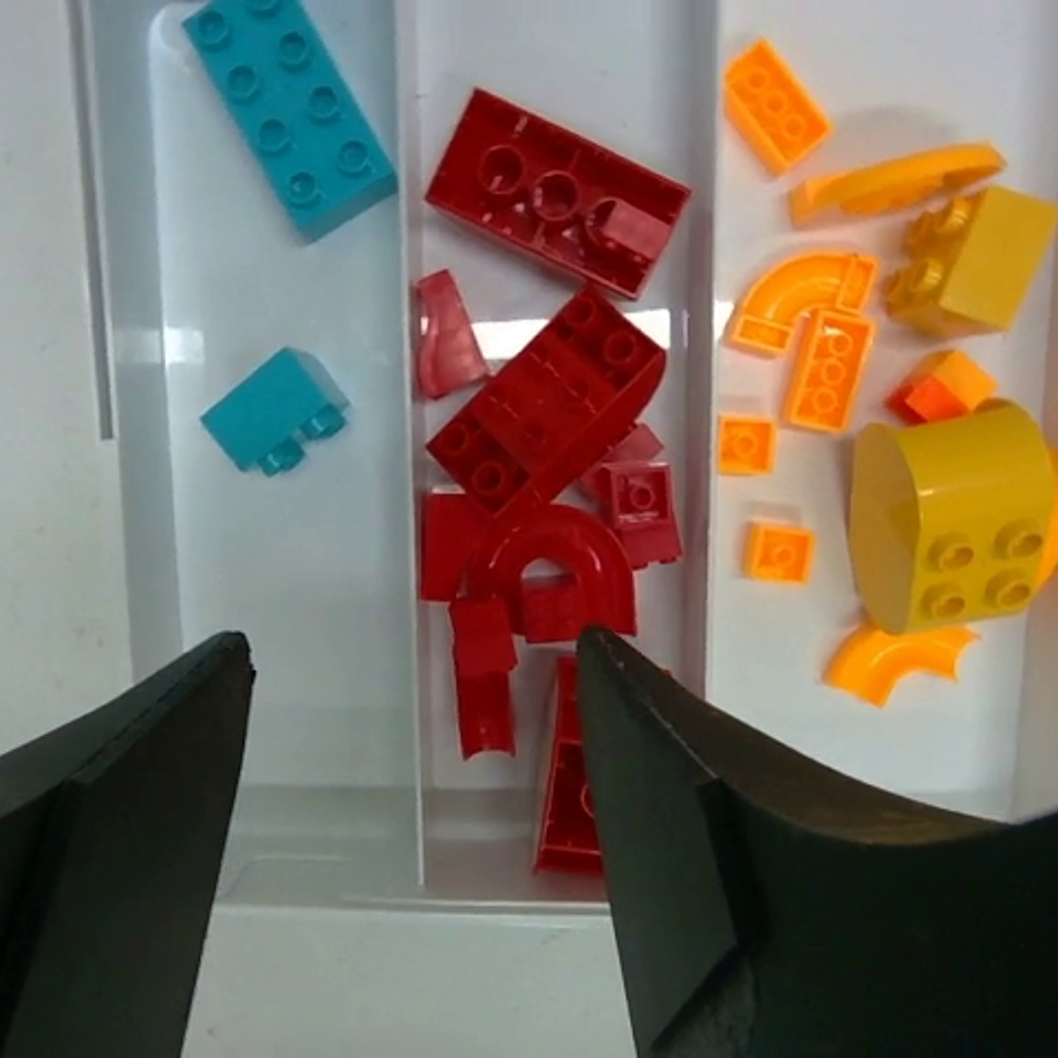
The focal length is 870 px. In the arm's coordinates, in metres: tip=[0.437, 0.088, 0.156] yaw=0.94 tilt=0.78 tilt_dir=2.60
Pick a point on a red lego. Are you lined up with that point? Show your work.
Red lego: pixel (543, 188)
Where the gripper would land if lowered vertically: (459, 569)
Error right in the image ≈ 0.024 m
Error up in the image ≈ 0.104 m
Image right, in the arm's axes = (cos(yaw), sin(yaw)) = (cos(0.94), sin(0.94)) = (0.590, 0.808)
Image up, in the arm's axes = (-sin(yaw), cos(yaw)) = (-0.808, 0.590)
Move = error right · image right + error up · image up = 0.024 · (0.590, 0.808) + 0.104 · (-0.808, 0.590) = (-0.070, 0.081) m
New position = tip + move = (0.437, 0.088) + (-0.070, 0.081) = (0.367, 0.169) m
Length of the move = √((-0.070)² + 0.081²) = 0.107 m
Lined up (within 0.02 m)? 0.107 ≥ 0.02, so no
